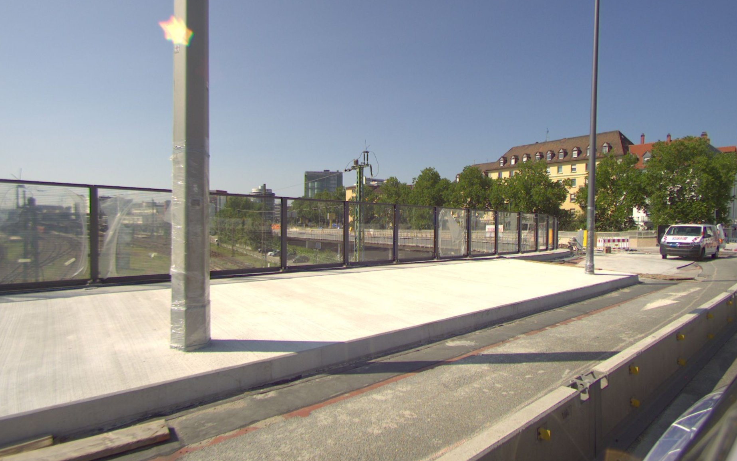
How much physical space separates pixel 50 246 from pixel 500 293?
8.39m

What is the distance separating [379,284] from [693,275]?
12.0 meters

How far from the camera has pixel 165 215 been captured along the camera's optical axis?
819 centimetres

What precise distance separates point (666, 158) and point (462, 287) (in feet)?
243

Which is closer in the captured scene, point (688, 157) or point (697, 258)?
point (697, 258)

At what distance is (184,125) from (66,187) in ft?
15.6

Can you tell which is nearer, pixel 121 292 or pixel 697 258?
pixel 121 292

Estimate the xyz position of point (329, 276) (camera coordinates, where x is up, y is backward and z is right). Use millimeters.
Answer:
(-1032, -9226, -911)

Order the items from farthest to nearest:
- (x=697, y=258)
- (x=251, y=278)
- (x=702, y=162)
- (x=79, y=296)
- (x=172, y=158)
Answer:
(x=702, y=162), (x=697, y=258), (x=251, y=278), (x=79, y=296), (x=172, y=158)

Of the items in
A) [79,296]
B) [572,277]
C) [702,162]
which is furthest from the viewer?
[702,162]

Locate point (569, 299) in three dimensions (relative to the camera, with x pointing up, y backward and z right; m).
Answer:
(-1.45, -8.70, 4.38)

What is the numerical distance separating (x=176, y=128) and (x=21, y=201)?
15.7 ft

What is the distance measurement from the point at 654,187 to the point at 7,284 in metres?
76.0

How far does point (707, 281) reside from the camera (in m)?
11.4

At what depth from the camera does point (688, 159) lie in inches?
2430

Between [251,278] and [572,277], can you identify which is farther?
[572,277]

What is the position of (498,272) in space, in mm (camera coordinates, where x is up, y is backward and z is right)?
(-1105, -10872, 3544)

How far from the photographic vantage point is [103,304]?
19.4ft

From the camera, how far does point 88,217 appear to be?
7.46 meters

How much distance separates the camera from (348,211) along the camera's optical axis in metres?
11.3

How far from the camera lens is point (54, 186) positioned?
7.14 metres

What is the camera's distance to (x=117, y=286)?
7.26 meters

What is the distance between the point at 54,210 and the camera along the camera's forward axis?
280 inches
